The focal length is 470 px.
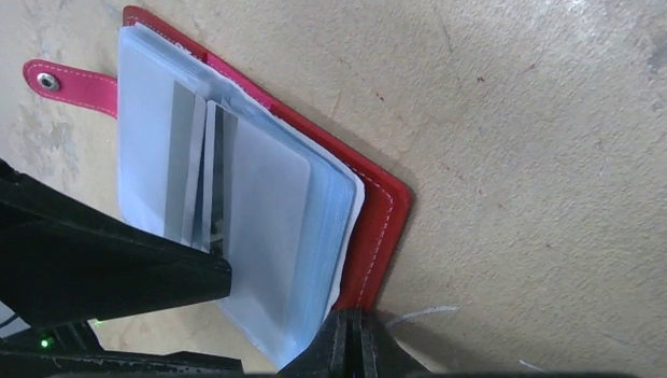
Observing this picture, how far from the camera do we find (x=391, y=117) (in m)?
0.130

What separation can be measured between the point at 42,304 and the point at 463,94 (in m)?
0.157

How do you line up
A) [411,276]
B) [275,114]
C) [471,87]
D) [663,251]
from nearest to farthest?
[663,251]
[471,87]
[411,276]
[275,114]

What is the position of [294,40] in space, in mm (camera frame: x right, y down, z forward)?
(-12, -46, 150)

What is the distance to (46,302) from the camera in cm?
16.6

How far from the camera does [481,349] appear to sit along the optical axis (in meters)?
0.126

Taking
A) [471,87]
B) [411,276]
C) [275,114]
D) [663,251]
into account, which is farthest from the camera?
[275,114]

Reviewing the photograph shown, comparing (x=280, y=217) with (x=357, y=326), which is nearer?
(x=357, y=326)

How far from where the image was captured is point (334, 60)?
0.140m

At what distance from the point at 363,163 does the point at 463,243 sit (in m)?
0.037

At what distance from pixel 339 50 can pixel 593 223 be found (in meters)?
0.083

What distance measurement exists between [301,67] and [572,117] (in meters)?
0.084

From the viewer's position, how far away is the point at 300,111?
15.5 centimetres

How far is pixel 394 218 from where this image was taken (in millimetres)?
133

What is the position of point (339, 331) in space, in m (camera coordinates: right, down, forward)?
(0.002, 0.035, 0.115)

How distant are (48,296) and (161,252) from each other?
42 mm

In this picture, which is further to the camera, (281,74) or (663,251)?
(281,74)

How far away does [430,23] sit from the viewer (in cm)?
11.6

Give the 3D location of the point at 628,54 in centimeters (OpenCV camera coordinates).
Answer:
(5.7, -2.6, 8.8)

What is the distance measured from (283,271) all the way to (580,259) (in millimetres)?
97

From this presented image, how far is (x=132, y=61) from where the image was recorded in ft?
0.639

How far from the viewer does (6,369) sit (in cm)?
11.2

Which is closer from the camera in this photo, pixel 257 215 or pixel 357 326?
pixel 357 326
